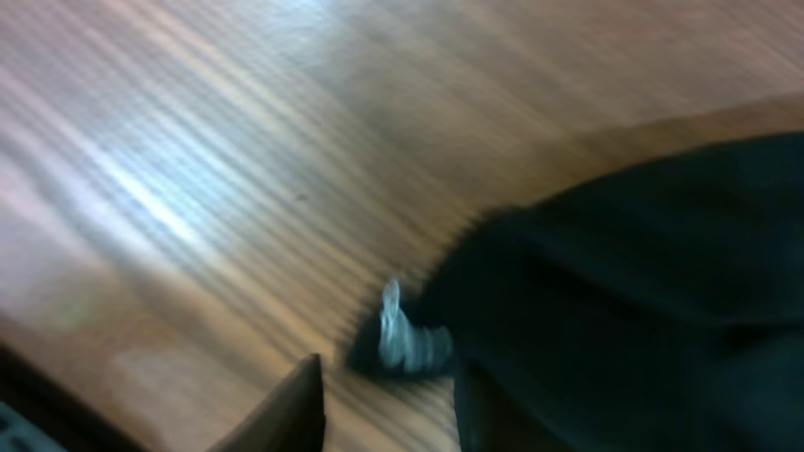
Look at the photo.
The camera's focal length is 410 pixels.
In which lateral direction, left or right, does the black fabric at pixel (616, 295) sit relative to the gripper? Tell me briefly. I'd say right.
tcp to the black fabric at pixel (616, 295) along the approach axis, how far
Tell me briefly. 6.1cm in the pointing direction.
